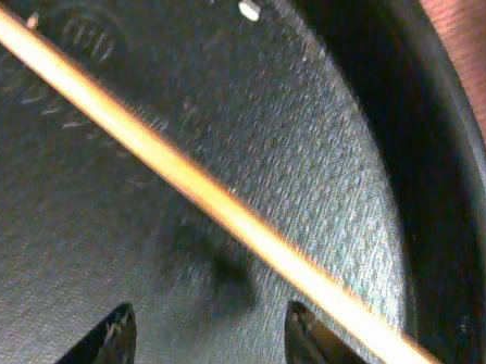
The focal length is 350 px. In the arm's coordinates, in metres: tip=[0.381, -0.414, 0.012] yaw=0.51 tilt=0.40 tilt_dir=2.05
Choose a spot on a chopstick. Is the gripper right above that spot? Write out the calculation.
Chopstick: pixel (403, 356)
Spot straight below the gripper: (208, 307)
Error right in the image ~ 0.057 m
Error up in the image ~ -0.013 m
Image right, in the arm's axes = (cos(yaw), sin(yaw)) = (cos(0.51), sin(0.51)) = (0.873, 0.488)
Image up, in the arm's axes = (-sin(yaw), cos(yaw)) = (-0.488, 0.873)
Move = error right * image right + error up * image up = 0.057 * (0.873, 0.488) + (-0.013) * (-0.488, 0.873) = (0.056, 0.016) m
New position = tip + move = (0.381, -0.414) + (0.056, 0.016) = (0.437, -0.398) m
Distance to move = sqrt(0.056**2 + 0.016**2) = 0.058 m
Lined up (within 0.02 m)? 0.058 >= 0.02, so no
